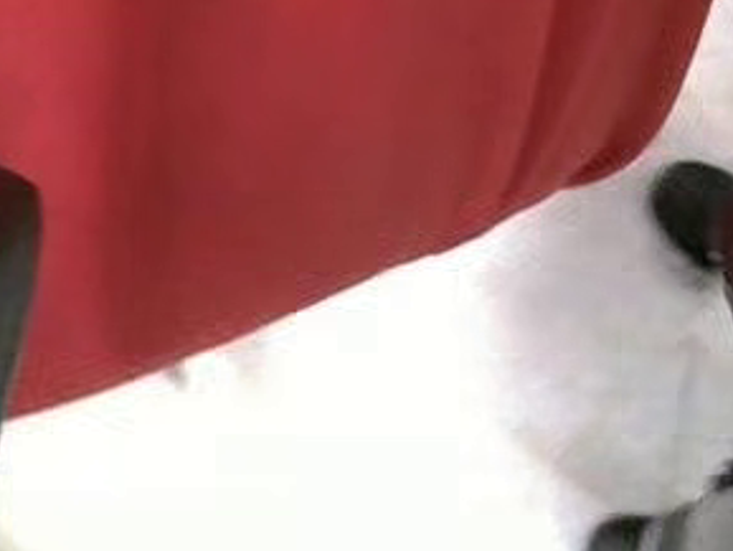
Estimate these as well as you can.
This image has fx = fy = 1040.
1. Please estimate how far the surface at (434, 455) lies from the surface at (592, 311). [inches]
5.5
2. Tell me the distance from the camera to the surface at (417, 478). [inches]
27.3
3. Please tell me the depth of the surface at (592, 311) as seen from the camera. [inches]
27.4
4. Estimate the camera's range to the surface at (434, 455). [inches]
27.3
5. Guess how far the surface at (579, 534) is from the lens. [inches]
26.5
6. how far is it the surface at (130, 432) to the surface at (348, 445)
[inches]
6.1
